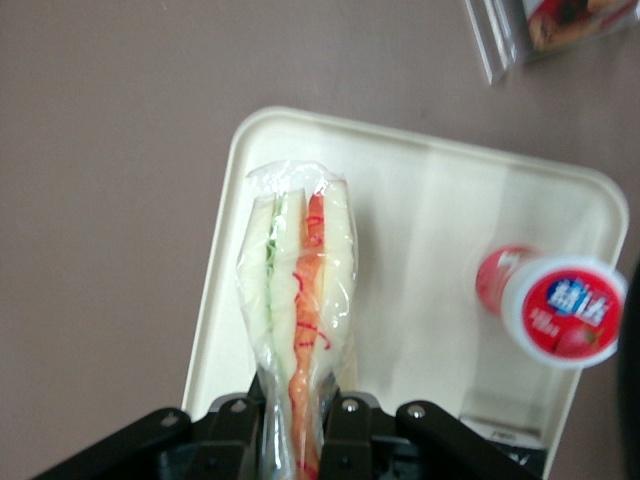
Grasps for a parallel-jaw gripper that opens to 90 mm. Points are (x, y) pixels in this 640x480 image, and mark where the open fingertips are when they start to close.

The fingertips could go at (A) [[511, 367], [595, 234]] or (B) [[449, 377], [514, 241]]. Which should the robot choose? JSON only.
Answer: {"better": "A", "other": "slips"}

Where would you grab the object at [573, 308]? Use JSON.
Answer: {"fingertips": [[504, 354], [581, 237]]}

